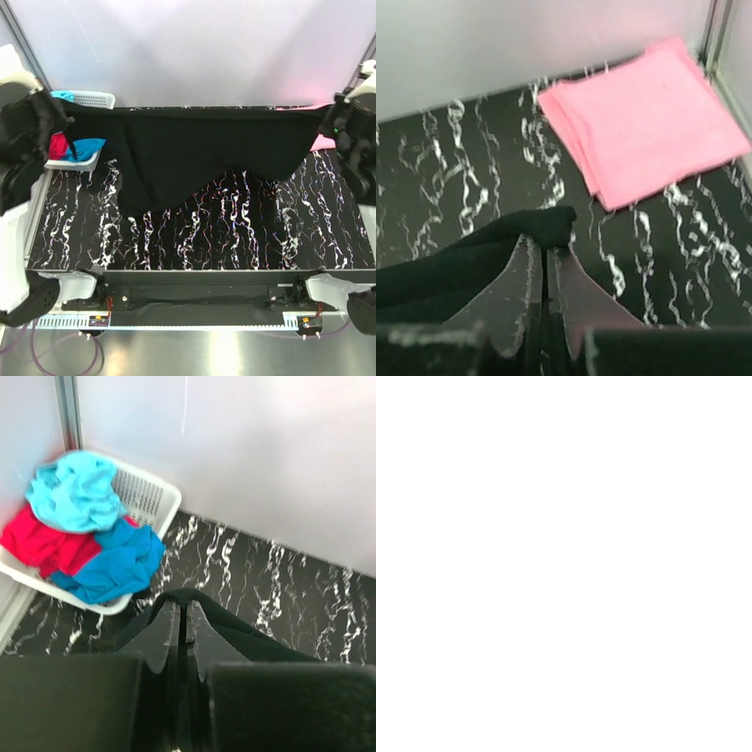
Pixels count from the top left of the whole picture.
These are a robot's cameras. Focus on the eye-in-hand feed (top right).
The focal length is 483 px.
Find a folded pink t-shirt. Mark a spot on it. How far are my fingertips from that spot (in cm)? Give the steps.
Where the fingertips would meet: pixel (544, 245), depth ≈ 14.9 cm
Folded pink t-shirt: pixel (644, 119), depth ≈ 69.6 cm
Forward = object depth - fingertip depth = 69.6 - 14.9 = 54.7 cm
Right of the fingertips ≈ 13.8 cm
Down from the fingertips ≈ -11.0 cm
Straight-line distance = √(forward² + right² + down²) = √(54.7² + 13.8² + (-11.0)²) = 57.5 cm
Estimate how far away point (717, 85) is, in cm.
76.9
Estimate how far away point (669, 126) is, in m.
0.69
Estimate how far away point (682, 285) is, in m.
0.59
